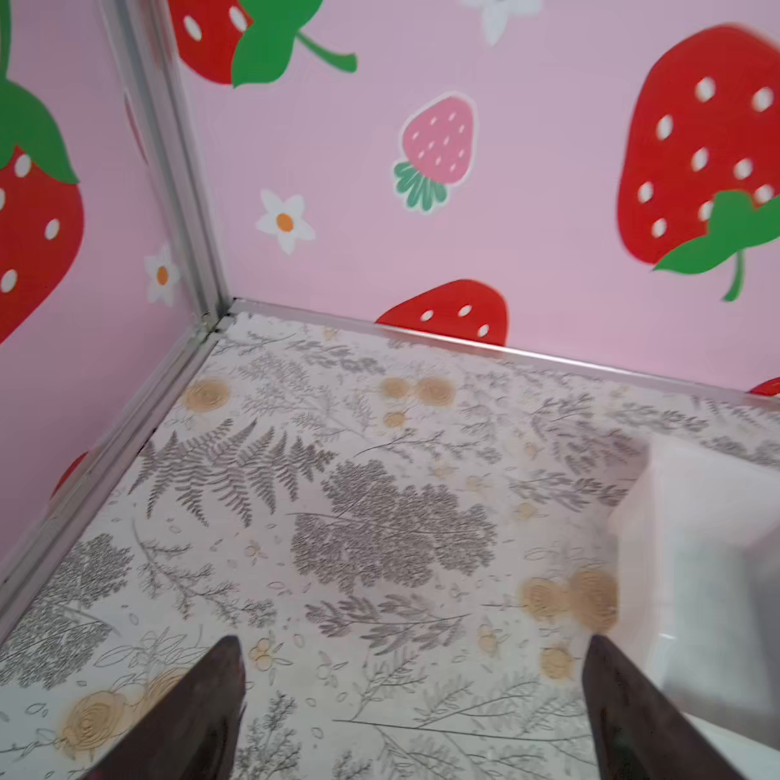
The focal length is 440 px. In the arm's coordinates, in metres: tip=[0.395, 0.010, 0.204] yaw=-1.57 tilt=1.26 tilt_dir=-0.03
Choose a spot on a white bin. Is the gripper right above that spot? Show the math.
White bin: pixel (757, 540)
Where the gripper would land: below the image
Gap right in the image ~ 0.276 m
Gap up in the image ~ 0.135 m
Image right, in the arm's axes = (cos(yaw), sin(yaw)) = (cos(-1.57), sin(-1.57)) = (0.001, -1.000)
Image up, in the arm's axes = (-sin(yaw), cos(yaw)) = (1.000, 0.001)
Move = gap right * image right + gap up * image up = 0.276 * (0.001, -1.000) + 0.135 * (1.000, 0.001) = (0.135, -0.276) m
Goal = tip + move = (0.395, 0.010) + (0.135, -0.276) = (0.530, -0.266) m
Distance to move = sqrt(0.135**2 + (-0.276)**2) = 0.307 m
Lined up (within 0.02 m)? 0.307 >= 0.02, so no
